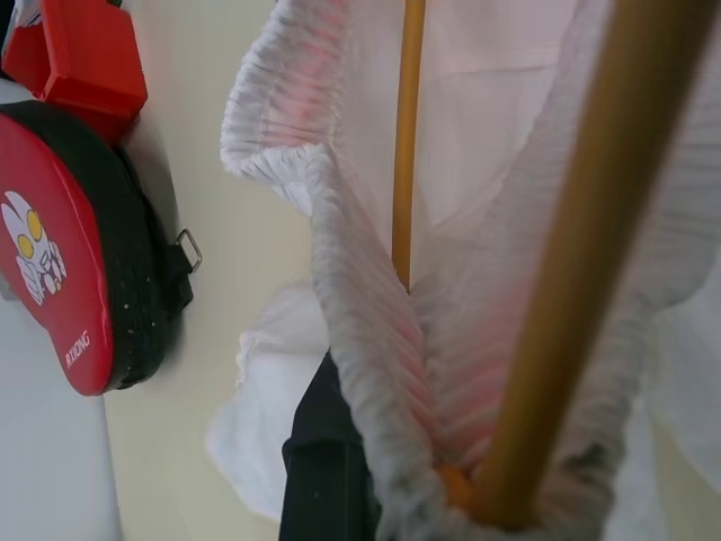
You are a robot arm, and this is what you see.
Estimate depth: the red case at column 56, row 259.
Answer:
329 millimeters
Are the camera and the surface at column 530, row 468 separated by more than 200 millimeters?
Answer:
No
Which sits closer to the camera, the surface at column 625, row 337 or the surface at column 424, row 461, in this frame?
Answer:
The surface at column 424, row 461
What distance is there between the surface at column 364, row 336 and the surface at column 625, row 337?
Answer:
62 millimeters
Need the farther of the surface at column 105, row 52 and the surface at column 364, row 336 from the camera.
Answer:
The surface at column 105, row 52
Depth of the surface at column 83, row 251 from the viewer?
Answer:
306 millimeters
